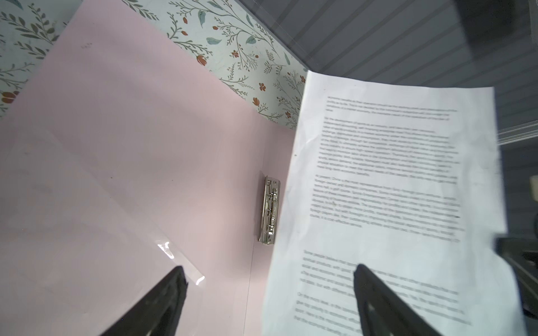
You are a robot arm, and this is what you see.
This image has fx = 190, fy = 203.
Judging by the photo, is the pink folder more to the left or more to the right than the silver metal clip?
Left.
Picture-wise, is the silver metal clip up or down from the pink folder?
Down.
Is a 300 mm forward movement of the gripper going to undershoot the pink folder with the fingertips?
No.
